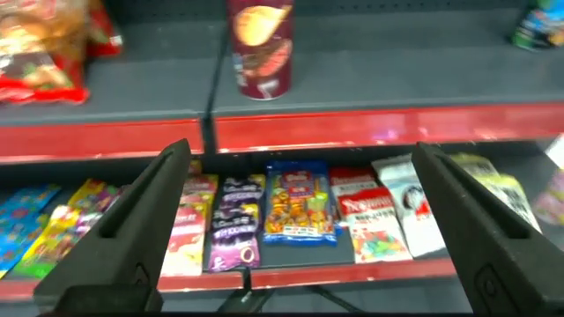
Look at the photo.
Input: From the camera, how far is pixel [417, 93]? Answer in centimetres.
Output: approx. 34.0 centimeters
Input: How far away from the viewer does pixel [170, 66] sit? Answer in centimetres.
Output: approx. 40.9 centimeters
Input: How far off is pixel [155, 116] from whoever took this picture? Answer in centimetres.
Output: approx. 32.5 centimeters
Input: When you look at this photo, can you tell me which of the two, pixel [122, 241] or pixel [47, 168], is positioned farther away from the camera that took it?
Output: pixel [47, 168]
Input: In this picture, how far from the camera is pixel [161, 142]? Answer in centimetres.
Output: approx. 33.1 centimeters
